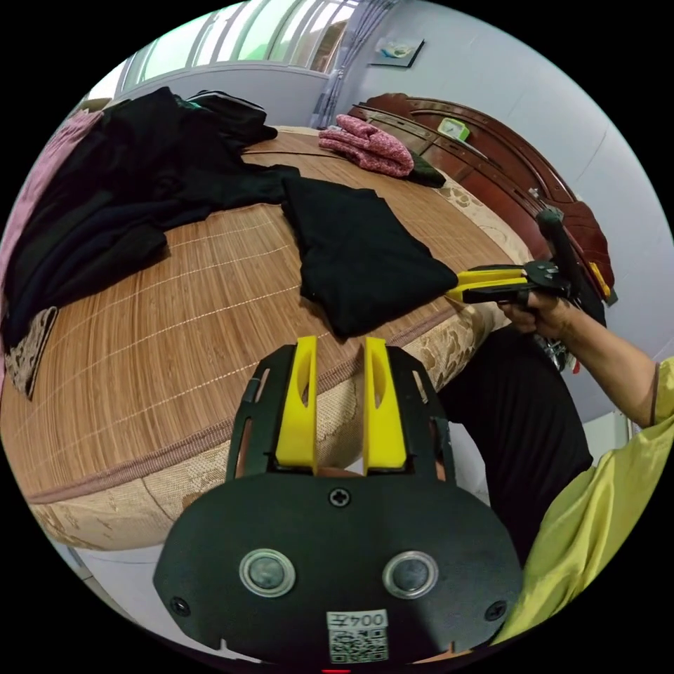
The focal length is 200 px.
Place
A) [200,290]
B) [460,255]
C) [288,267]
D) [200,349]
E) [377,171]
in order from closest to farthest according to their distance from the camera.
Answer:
[200,349] → [200,290] → [288,267] → [460,255] → [377,171]

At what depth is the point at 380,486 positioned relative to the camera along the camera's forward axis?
4.8cm

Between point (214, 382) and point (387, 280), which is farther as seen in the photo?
point (387, 280)

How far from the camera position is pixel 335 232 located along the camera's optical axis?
0.905ft

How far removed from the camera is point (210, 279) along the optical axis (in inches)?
8.73

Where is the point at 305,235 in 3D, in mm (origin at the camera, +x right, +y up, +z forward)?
(-50, 161, 269)

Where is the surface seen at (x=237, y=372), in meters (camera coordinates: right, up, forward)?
(-0.101, -0.029, 0.182)

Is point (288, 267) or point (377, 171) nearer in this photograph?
point (288, 267)

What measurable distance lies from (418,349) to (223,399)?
248 millimetres

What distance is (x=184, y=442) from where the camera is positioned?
5.23 inches

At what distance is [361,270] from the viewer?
0.254 meters

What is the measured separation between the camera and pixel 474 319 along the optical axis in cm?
35.7

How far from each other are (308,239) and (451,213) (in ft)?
2.899

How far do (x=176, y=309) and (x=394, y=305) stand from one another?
10.73 inches

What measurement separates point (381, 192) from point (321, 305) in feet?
1.945

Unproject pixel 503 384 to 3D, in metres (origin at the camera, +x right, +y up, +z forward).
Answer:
(0.370, -0.093, 0.348)

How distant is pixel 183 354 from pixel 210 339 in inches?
1.35

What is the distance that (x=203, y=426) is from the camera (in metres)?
0.147

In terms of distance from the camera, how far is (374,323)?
0.242 metres

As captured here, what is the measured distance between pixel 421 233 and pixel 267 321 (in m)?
0.479

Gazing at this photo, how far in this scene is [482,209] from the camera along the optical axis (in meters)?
0.811

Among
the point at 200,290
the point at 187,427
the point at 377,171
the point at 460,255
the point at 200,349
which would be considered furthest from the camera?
the point at 377,171

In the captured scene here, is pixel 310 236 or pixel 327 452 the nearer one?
pixel 327 452
